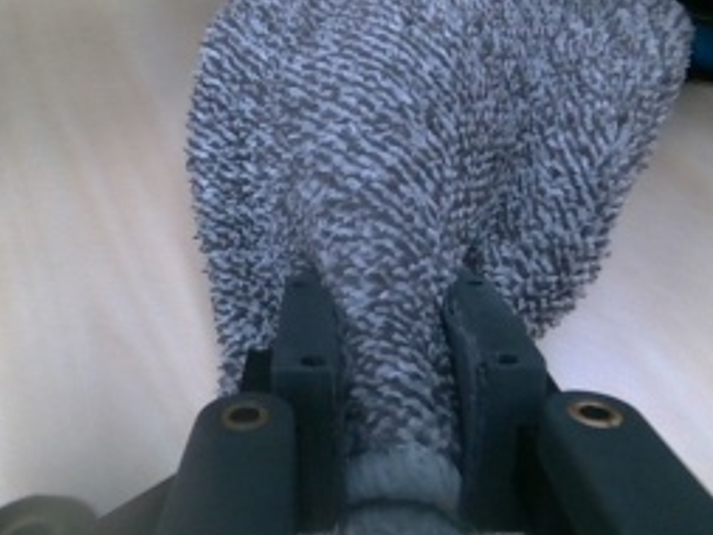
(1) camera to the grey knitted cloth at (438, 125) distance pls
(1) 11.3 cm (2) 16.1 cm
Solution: 1
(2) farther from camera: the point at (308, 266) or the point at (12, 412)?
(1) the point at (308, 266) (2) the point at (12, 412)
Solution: 2
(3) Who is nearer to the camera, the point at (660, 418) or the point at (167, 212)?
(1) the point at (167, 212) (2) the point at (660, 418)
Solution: 2
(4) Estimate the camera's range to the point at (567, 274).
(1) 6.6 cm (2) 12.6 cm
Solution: 2
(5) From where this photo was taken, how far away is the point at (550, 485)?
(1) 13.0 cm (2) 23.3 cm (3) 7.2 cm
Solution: 3
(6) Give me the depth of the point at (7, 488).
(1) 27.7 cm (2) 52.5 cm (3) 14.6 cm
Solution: 3
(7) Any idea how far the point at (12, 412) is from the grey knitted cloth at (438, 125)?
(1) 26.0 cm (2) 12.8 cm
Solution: 2
